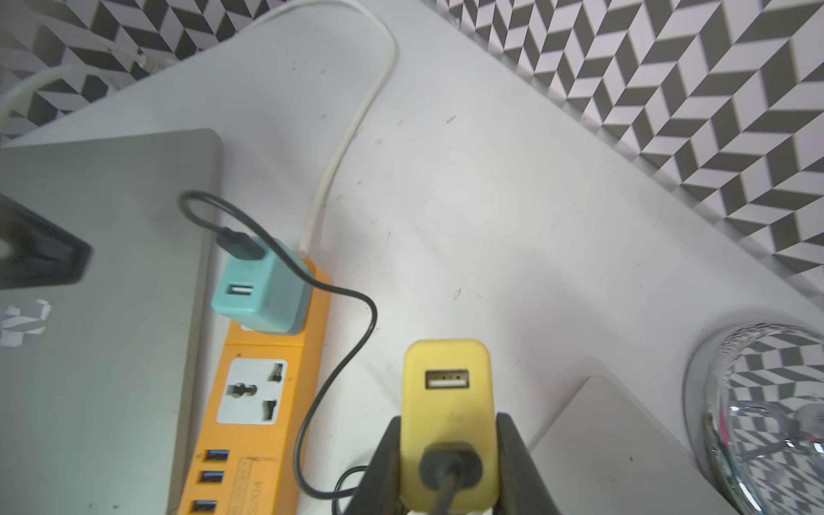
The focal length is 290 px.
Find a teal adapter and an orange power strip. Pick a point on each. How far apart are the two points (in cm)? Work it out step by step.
Teal adapter: at (262, 295), depth ≈ 14.6 cm
Orange power strip: at (241, 478), depth ≈ 15.5 cm
Offset in the image plane ≈ 9.4 cm
Depth offset = 15.5 − 14.6 = 0.9 cm
Distance = √(offset in the image plane² + depth offset²) = √(9.4² + 0.9²) = 9.4 cm
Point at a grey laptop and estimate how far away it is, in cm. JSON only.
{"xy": [98, 342], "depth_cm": 19.9}
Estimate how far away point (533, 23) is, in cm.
29.1
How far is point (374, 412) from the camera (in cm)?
19.5
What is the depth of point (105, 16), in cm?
29.6
